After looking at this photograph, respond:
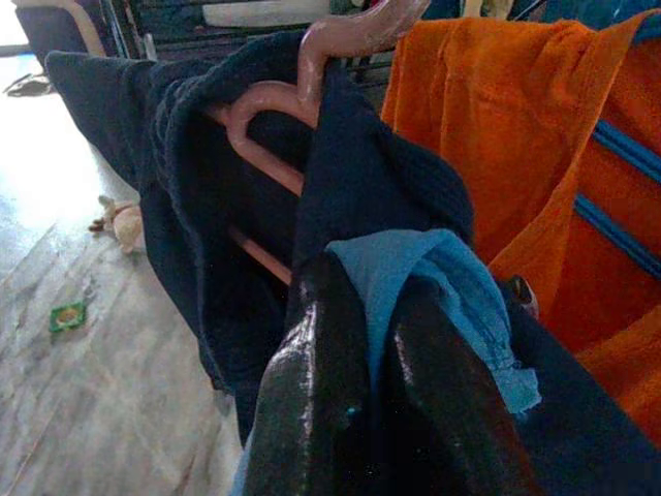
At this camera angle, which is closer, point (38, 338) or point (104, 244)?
point (38, 338)

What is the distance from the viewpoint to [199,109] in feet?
0.448

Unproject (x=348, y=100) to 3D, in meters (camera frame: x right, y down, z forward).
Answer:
(0.004, -0.041, 0.116)

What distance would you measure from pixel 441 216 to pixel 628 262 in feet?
0.573

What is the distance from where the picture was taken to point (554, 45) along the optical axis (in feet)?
0.735

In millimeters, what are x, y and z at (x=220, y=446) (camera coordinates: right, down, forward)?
(-201, 354, 744)

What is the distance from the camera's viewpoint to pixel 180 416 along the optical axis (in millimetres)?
778

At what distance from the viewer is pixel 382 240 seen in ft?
0.277

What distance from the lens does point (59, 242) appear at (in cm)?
108.8

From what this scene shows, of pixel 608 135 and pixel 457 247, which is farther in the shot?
pixel 608 135

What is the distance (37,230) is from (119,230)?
10.79 inches

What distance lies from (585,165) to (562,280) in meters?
0.071

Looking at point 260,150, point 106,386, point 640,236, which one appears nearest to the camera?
point 260,150

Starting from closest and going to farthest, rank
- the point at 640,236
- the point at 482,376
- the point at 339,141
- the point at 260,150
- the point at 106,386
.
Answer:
1. the point at 482,376
2. the point at 339,141
3. the point at 260,150
4. the point at 640,236
5. the point at 106,386

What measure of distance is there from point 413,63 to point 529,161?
11.0 centimetres

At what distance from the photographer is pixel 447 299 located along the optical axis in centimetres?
8.8

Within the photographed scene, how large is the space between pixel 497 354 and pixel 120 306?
1.011 m

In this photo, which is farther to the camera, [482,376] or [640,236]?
[640,236]

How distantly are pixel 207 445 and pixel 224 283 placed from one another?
2.216 ft

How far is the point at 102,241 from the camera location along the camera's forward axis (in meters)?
1.097

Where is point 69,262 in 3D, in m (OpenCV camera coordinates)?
(-0.659, 0.036, 1.040)

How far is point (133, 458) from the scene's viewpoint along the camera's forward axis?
723 millimetres

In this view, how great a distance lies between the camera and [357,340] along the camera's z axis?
0.210 ft
